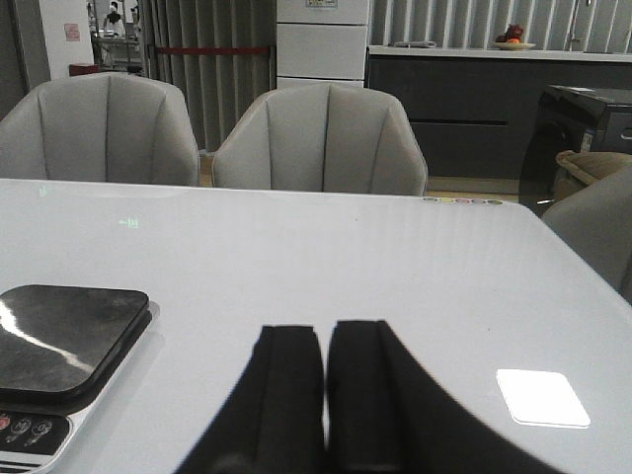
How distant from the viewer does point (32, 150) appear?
112.1cm

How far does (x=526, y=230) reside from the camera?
0.74 metres

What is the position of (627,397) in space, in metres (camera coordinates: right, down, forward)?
(0.259, 0.142, 0.403)

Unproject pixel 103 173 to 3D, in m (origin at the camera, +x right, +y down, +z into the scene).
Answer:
(-0.512, -0.127, 1.194)

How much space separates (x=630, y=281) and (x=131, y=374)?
2.311 ft

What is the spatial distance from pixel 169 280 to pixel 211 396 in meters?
0.21

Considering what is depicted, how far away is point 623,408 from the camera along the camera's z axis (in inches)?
15.38

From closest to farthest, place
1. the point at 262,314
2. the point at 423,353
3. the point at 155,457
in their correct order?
the point at 155,457, the point at 423,353, the point at 262,314

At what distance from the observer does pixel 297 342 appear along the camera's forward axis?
0.11 metres

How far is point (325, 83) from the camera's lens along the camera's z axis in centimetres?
119.3

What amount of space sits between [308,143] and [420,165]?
0.925 ft

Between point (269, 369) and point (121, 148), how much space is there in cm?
118.2

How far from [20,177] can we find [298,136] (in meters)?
0.64

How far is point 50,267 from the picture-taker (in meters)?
0.59

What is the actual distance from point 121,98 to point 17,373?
94.3cm

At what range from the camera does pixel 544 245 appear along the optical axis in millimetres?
691

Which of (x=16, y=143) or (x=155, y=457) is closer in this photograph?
(x=155, y=457)

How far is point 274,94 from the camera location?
3.815ft

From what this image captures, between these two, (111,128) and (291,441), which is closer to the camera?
(291,441)

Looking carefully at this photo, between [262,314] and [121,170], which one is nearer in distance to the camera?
[262,314]

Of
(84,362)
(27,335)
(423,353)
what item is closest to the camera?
(84,362)

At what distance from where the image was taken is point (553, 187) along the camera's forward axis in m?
1.73

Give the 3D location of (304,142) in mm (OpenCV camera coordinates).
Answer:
(-20, -198, 1162)
